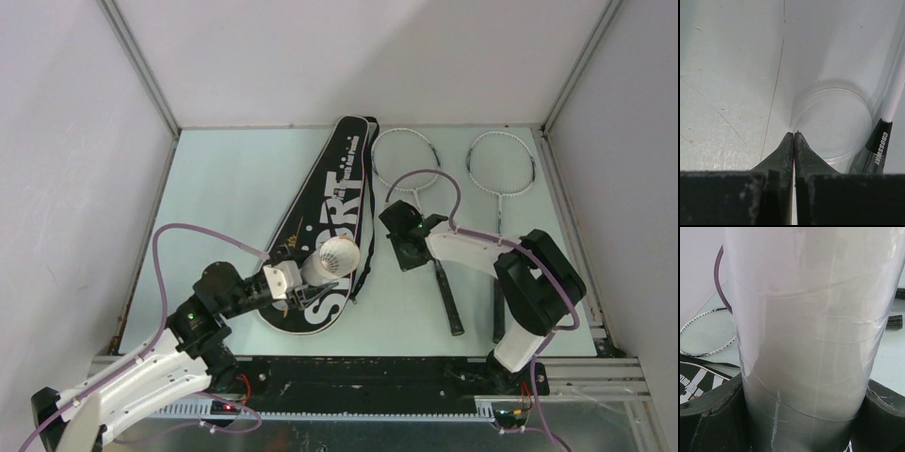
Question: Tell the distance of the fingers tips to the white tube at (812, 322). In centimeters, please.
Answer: roughly 9.3 cm

